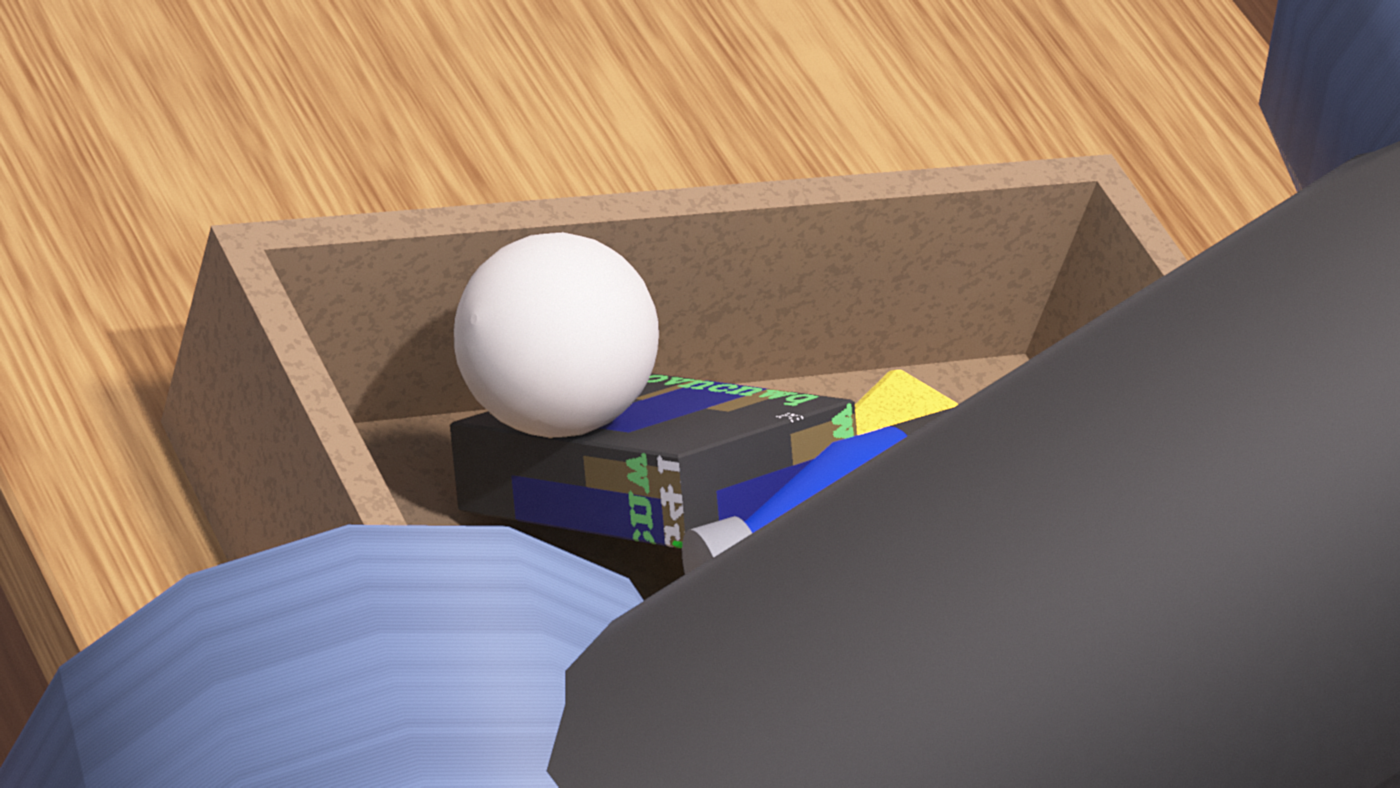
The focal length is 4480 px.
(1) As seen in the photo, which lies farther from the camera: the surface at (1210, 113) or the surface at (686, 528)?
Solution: surface at (1210, 113)
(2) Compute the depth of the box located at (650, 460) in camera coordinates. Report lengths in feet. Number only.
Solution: 4.0
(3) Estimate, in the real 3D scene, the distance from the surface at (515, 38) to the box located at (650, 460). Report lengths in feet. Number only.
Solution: 1.0
